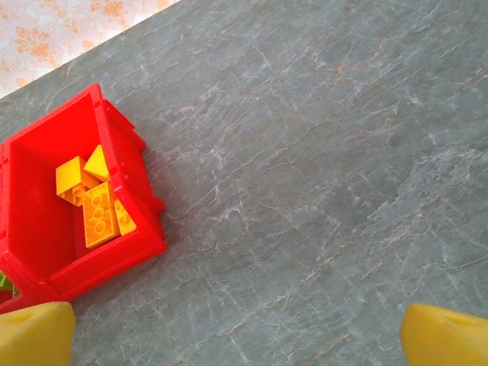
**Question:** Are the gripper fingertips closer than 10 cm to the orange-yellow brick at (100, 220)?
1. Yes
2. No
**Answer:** 2.

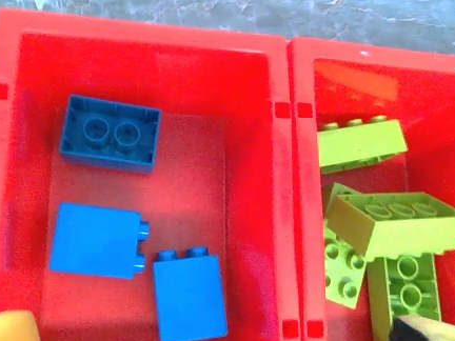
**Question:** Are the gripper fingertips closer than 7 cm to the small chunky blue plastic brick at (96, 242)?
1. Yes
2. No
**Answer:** 2.

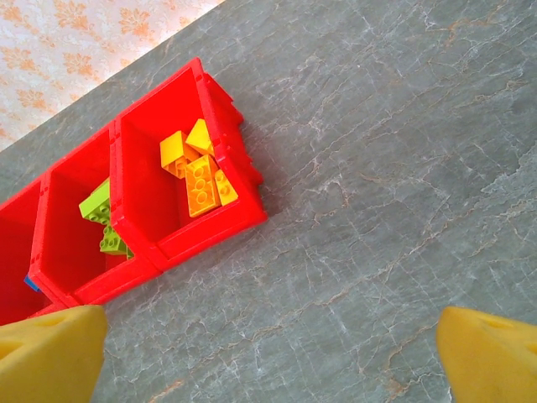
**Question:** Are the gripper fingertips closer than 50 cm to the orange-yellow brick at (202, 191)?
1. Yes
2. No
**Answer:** 1.

